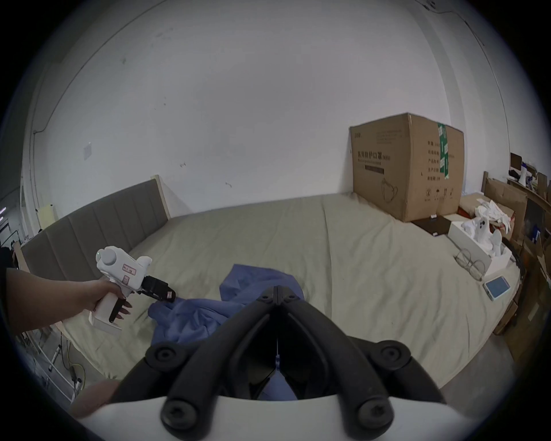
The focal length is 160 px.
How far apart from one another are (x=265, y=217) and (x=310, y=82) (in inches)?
39.06

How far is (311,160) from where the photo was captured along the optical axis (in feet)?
3.550

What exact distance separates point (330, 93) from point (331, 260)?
3.676ft

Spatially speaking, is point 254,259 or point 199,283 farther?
point 254,259

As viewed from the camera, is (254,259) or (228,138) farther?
(228,138)

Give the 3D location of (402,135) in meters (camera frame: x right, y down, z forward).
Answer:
(0.555, -0.370, 0.506)

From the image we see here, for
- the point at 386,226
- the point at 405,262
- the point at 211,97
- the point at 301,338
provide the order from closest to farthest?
the point at 301,338, the point at 405,262, the point at 386,226, the point at 211,97

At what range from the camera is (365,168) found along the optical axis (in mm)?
917

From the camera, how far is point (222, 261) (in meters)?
0.536

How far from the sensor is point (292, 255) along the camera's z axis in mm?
520

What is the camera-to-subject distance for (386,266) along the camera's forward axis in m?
0.395

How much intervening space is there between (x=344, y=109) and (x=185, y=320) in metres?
1.392

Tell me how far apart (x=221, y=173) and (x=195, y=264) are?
2.524 ft

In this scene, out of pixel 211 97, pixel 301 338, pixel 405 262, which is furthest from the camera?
pixel 211 97

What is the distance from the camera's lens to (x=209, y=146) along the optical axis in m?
1.028

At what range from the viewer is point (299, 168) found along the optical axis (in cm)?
110.6

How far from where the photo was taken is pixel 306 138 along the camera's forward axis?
1.022 metres

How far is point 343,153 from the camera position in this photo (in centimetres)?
105.8

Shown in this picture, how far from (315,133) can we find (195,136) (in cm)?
86.0

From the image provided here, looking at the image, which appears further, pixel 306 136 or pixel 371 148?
pixel 306 136

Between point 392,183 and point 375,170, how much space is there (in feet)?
0.557

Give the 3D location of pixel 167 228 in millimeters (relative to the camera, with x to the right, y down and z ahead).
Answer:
(-738, 54, 956)

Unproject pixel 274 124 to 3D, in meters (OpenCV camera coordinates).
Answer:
(-0.004, -0.654, 0.982)
